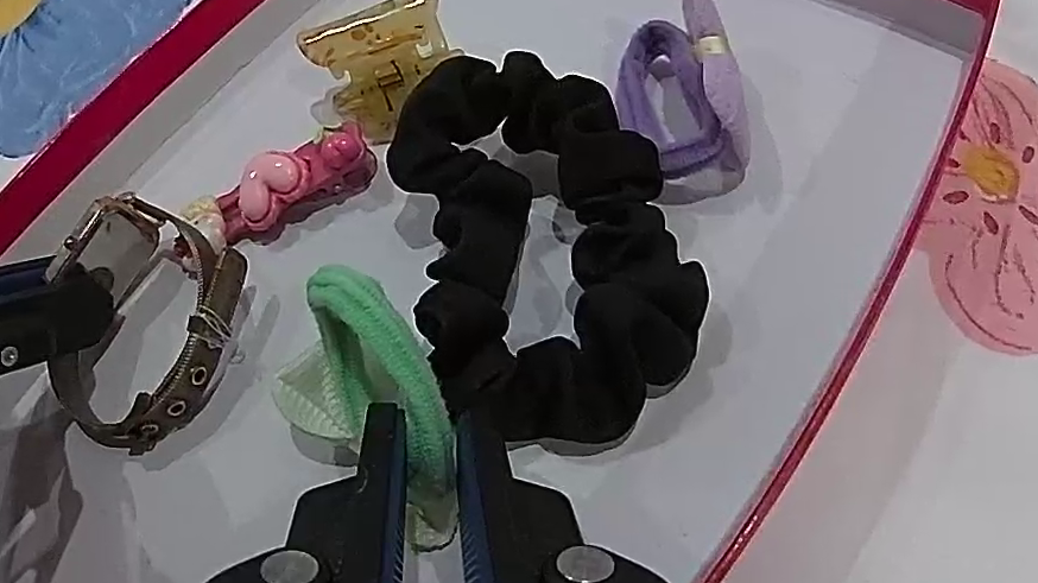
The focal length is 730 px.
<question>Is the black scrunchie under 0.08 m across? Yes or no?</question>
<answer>Yes.</answer>
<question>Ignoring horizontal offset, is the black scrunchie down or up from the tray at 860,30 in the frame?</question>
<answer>Down.</answer>
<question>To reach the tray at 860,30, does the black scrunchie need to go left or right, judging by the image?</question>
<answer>Right.</answer>
